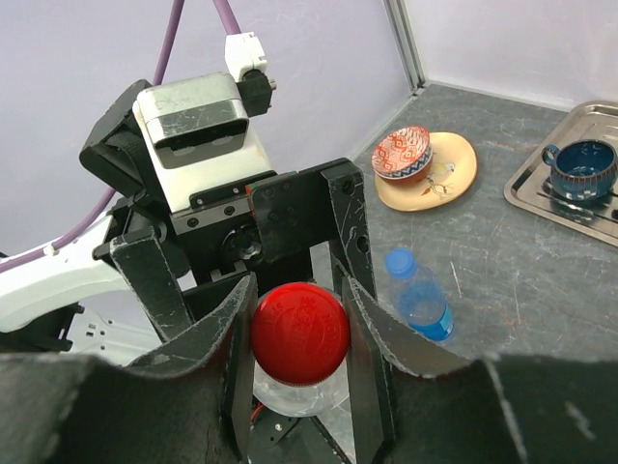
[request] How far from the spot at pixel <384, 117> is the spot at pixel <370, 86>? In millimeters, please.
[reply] 95 mm
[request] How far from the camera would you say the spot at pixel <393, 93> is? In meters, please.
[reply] 0.960 m
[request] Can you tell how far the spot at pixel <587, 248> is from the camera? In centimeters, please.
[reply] 54.6 cm
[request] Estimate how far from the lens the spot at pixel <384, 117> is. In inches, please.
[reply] 38.1 in
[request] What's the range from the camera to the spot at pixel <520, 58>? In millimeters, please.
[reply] 717 mm
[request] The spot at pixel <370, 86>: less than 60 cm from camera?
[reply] no
